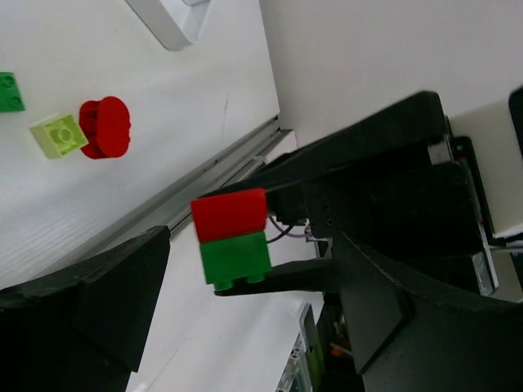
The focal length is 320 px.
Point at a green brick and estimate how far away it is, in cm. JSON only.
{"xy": [237, 257], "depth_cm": 15.0}
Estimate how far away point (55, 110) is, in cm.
30.3
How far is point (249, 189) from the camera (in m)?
0.15
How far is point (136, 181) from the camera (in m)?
0.39
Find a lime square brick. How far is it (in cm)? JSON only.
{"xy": [60, 136], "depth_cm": 29.3}
